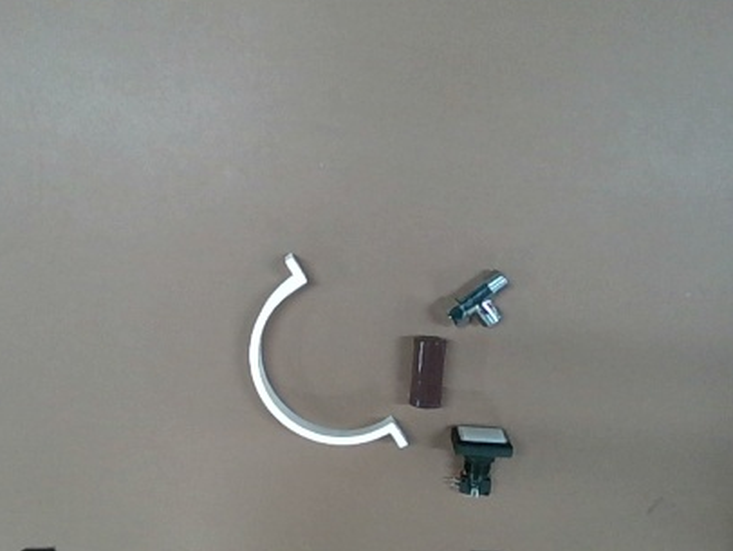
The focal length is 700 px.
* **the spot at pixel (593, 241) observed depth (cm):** 63
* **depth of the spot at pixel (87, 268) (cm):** 62
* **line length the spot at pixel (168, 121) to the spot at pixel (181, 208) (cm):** 8
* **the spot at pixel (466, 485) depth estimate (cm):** 64
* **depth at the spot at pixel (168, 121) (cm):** 61
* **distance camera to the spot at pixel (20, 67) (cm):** 60
